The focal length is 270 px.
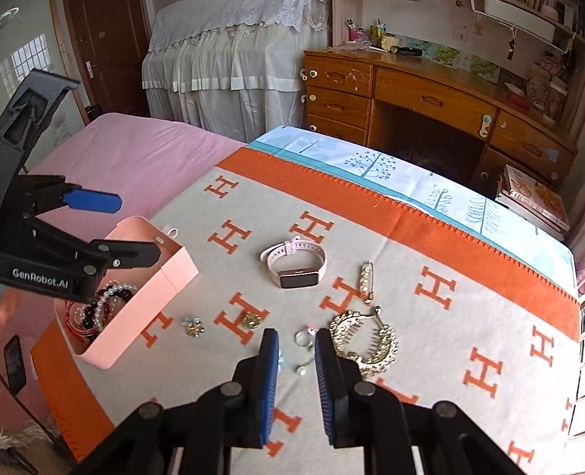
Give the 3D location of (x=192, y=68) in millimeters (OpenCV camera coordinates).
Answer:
(-602, -1050, 1342)

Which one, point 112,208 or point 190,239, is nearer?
point 112,208

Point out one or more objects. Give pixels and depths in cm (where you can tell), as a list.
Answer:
- ring (302,337)
- pearl pin (366,280): 28.8 cm
- flower brooch (192,327): 26.3 cm
- gold necklace (365,341)
- pink watch (294,262): 31.6 cm
- pink box (153,288): 26.0 cm

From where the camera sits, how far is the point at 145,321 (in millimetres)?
264

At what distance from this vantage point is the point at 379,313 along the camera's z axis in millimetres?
263

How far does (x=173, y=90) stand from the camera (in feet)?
5.003

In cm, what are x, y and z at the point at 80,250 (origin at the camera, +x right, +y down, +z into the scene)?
(-11.6, 0.3, 11.6)

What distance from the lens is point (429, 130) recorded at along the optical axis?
108.5 cm

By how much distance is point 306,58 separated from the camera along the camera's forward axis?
102.4cm

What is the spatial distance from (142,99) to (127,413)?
11.022ft

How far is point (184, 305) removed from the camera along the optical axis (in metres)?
0.285

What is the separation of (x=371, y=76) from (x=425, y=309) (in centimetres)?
99.9

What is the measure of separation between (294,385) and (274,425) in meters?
0.043

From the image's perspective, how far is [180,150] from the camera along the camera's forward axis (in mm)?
801

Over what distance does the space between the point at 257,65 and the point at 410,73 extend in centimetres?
70.1

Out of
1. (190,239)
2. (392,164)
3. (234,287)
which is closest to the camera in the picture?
(234,287)

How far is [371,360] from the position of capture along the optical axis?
0.752ft

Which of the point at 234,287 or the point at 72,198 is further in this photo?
the point at 234,287
